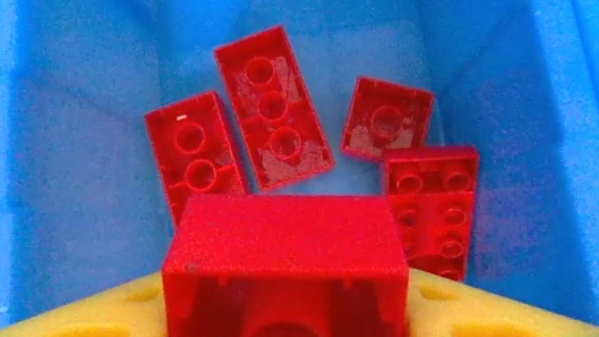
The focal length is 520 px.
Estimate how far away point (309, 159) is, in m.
0.214
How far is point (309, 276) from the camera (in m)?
0.066
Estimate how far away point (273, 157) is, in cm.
21.4
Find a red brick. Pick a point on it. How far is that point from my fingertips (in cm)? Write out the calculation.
Where the fingertips would meet: pixel (287, 295), depth ≈ 9.3 cm
Red brick: pixel (285, 271), depth ≈ 6.5 cm
Ahead = object depth - fingertip depth = 6.5 - 9.3 = -2.8 cm
Right of the fingertips ≈ 0.0 cm
Down from the fingertips ≈ -1.3 cm
Distance = √(ahead² + right² + down²) = √((-2.8)² + 0.0² + (-1.3)²) = 3.1 cm
